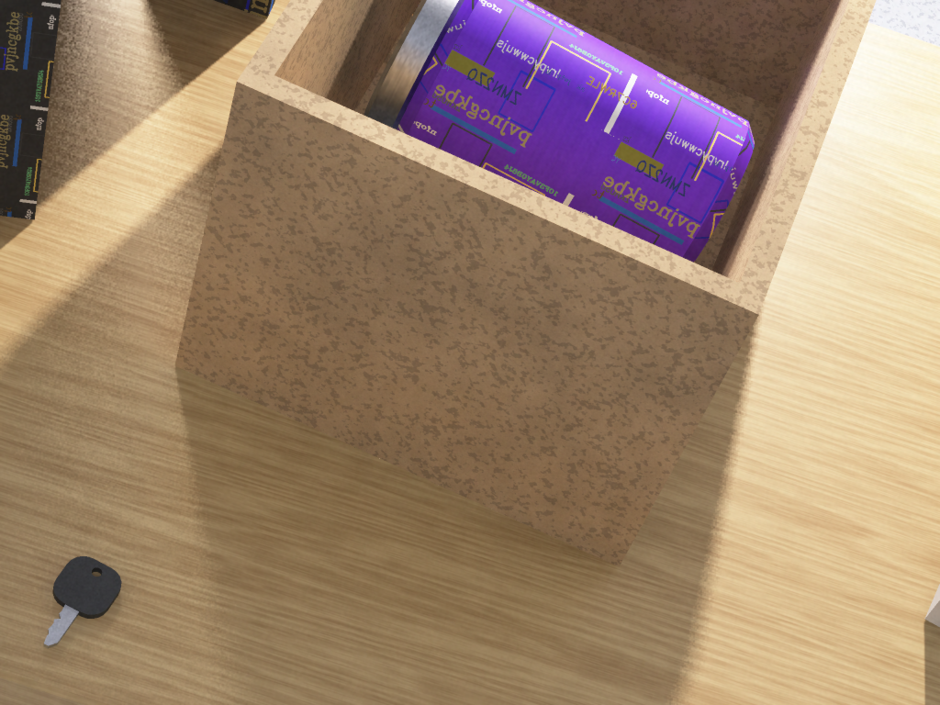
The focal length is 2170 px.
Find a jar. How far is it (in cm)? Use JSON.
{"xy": [565, 118], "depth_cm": 85.7}
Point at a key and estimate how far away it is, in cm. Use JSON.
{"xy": [82, 594], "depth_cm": 81.4}
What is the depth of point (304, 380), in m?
0.868
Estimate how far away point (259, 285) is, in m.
0.835
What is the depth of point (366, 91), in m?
1.006
